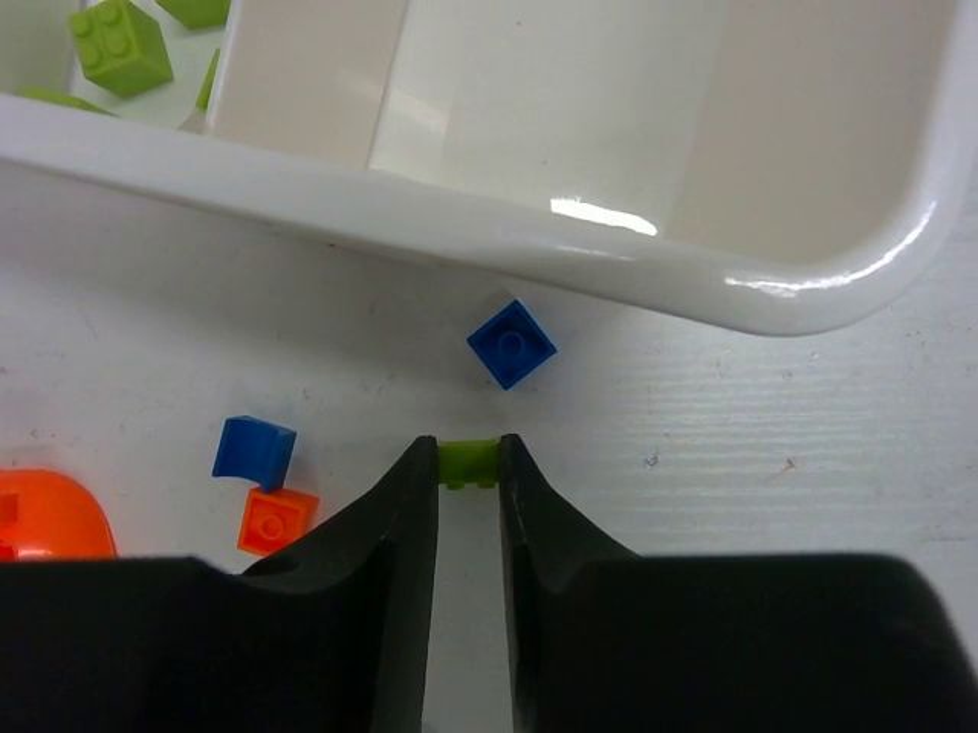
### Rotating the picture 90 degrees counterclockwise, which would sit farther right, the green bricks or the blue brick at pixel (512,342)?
The blue brick.

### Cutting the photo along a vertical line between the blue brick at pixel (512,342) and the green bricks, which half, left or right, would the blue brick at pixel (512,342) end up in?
Right.

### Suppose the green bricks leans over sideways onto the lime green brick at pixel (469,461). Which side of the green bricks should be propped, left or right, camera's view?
Right.

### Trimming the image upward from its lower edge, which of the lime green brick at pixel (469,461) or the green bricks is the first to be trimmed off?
The lime green brick.

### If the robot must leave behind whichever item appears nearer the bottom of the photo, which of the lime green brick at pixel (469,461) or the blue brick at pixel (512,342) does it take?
The blue brick.

